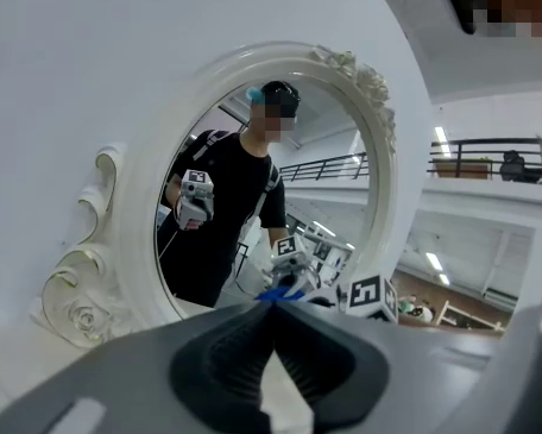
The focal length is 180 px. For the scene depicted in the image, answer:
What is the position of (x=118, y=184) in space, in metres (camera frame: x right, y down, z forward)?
(-0.181, -0.037, 0.173)

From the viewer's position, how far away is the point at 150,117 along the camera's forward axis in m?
0.183

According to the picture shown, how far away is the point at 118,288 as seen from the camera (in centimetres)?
19.2

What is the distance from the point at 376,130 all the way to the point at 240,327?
1.522 feet

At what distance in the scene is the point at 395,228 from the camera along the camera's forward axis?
49.5cm

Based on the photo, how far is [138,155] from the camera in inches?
7.07

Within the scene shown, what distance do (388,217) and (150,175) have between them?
1.607 feet

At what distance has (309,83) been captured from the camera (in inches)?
11.88

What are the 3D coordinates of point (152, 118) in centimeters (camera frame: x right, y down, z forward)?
(-14.8, -12.4, 18.3)

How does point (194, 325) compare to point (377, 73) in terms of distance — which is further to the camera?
point (377, 73)

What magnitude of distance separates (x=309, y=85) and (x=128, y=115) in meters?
0.321

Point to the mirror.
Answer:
[265, 203]

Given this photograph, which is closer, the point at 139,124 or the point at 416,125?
the point at 139,124

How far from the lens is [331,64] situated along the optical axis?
10.45 inches

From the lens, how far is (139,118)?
0.593 feet

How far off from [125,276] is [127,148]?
166mm

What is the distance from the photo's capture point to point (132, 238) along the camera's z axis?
0.191 m

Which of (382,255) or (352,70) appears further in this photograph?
(382,255)
